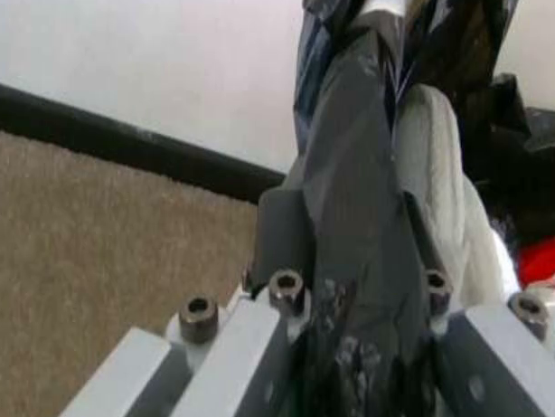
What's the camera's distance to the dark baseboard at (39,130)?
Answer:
about 16.6in
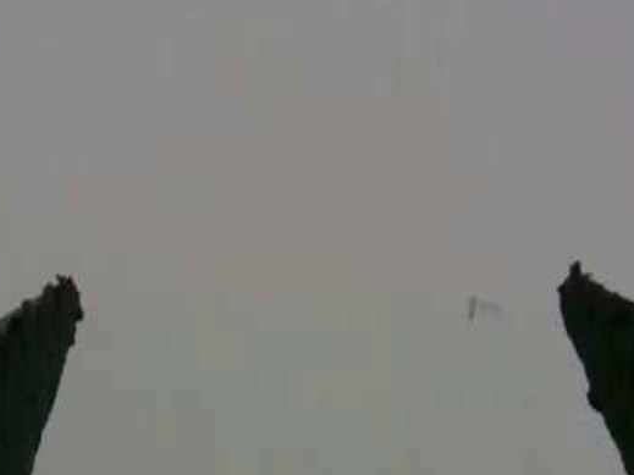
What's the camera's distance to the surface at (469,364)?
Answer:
about 11.1in
